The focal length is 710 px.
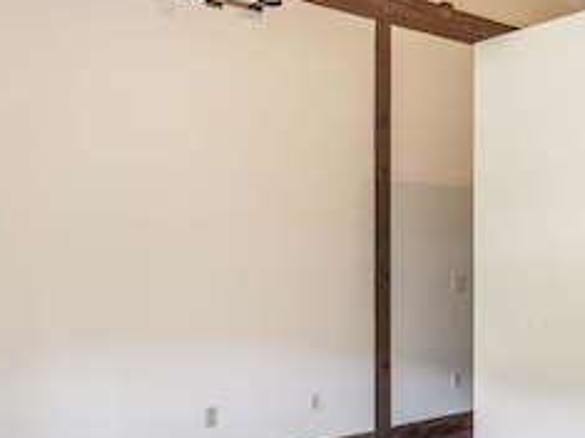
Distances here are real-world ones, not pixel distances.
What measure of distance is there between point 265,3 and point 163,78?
2.52 ft

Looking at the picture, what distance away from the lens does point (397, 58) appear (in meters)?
5.15

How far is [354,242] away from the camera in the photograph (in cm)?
493

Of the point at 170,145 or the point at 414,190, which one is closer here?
the point at 170,145

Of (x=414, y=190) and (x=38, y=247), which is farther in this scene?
(x=414, y=190)

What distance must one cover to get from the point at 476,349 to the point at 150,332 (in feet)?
6.05

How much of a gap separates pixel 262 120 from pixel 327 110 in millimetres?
482

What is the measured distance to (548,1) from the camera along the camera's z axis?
5.95 m

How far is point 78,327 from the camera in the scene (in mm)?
4063

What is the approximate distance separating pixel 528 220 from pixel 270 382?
1939mm

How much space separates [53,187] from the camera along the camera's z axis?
158 inches

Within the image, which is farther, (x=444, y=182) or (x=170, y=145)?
(x=444, y=182)

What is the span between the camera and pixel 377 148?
5039mm

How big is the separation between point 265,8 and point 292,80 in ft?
1.54

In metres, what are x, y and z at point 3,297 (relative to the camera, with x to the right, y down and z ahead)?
(-1.35, 0.38, 3.90)

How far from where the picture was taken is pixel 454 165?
540cm

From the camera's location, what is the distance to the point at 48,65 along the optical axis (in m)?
4.01

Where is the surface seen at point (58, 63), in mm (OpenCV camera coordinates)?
(-1145, -805, 4039)

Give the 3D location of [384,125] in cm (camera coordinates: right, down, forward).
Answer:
(69, -67, 505)

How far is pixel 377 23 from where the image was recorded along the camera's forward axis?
5.04 meters

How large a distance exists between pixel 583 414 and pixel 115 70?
10.1 ft
